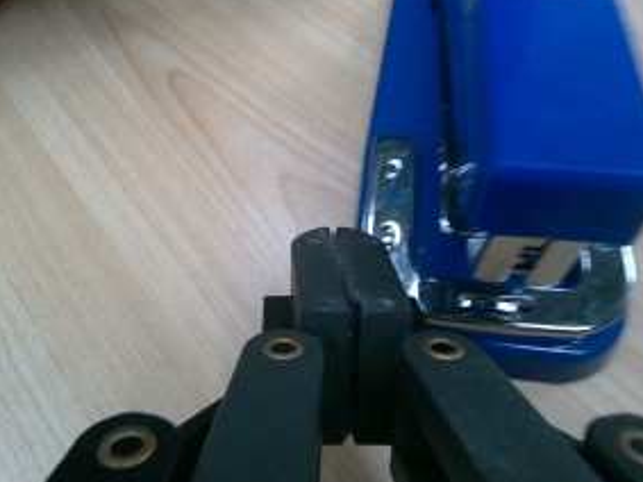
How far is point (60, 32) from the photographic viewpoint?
17.4 cm

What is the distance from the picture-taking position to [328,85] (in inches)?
6.04

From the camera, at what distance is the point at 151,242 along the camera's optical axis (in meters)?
0.13

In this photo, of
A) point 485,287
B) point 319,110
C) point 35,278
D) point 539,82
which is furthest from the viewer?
point 319,110

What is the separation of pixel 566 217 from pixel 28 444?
0.367ft

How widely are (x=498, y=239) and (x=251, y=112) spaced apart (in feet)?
0.31

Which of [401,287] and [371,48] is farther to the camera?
[371,48]

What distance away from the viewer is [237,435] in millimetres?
54

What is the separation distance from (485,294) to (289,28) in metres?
0.12

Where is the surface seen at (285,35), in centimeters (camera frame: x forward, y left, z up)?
(16.7, 1.2, 6.9)

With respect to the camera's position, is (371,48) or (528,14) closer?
(528,14)

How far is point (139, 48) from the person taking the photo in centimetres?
16.7

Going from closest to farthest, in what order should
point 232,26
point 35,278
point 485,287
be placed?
point 485,287 < point 35,278 < point 232,26

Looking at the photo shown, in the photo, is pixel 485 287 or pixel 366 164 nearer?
pixel 485 287

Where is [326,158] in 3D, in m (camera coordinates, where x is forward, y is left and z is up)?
(0.138, -0.001, 0.023)

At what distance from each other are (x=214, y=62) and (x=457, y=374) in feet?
0.43

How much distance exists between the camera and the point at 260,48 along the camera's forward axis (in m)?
0.16

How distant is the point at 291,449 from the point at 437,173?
0.267ft

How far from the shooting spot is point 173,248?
125 millimetres

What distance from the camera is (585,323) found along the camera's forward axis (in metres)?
0.10

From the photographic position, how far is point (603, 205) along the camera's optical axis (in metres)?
0.07

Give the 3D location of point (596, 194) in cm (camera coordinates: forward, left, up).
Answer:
(6.7, -3.6, 0.6)
